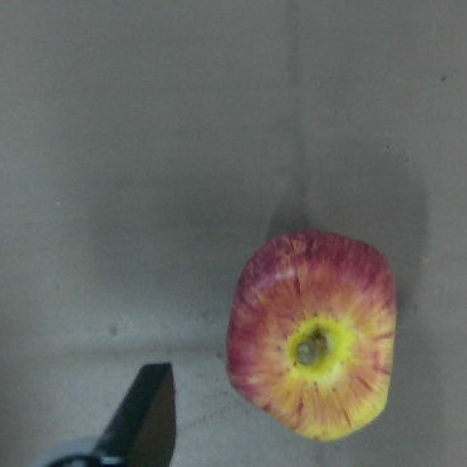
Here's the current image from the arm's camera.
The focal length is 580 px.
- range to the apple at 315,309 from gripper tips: 3.3 centimetres
